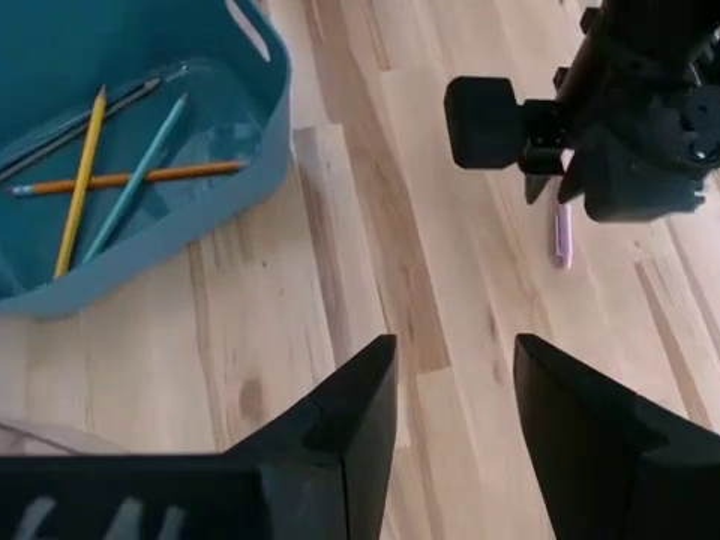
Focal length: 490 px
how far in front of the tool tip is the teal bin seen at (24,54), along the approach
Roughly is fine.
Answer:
29 centimetres from the fingertips.
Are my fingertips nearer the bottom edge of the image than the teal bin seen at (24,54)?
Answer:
Yes.
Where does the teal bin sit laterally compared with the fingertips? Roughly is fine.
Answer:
Should be 30 centimetres left.
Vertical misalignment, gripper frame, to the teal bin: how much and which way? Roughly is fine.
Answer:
8 centimetres up in the wrist view.
